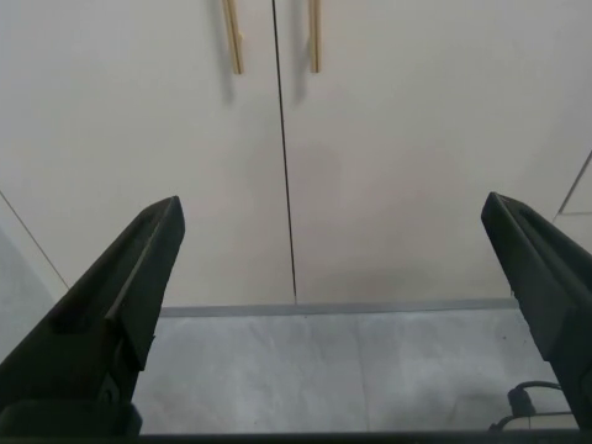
Work out which of the grey floor near (320, 369) and the surface at (545, 123) is closer to the camera.
Options: the grey floor near (320, 369) | the surface at (545, 123)
the surface at (545, 123)
ok so the surface at (47, 130) and the surface at (347, 276), which one is further away from the camera in this shot
Options: the surface at (347, 276) | the surface at (47, 130)
the surface at (347, 276)
If I'm looking through this camera, how far away is the surface at (523, 86)?
Options: 0.688 metres | 0.447 metres
0.447 metres
How long would a straight line from the grey floor near (320, 369) to the surface at (93, 156) be?
Options: 0.837 metres | 0.538 metres
0.538 metres
Would you say the surface at (93, 156) sits under 0.83 metres away from the camera?
Options: No | Yes
Yes
Which is nearer to the camera, would you say: the surface at (291, 48) or the surface at (247, 361)?
Options: the surface at (291, 48) | the surface at (247, 361)
the surface at (291, 48)
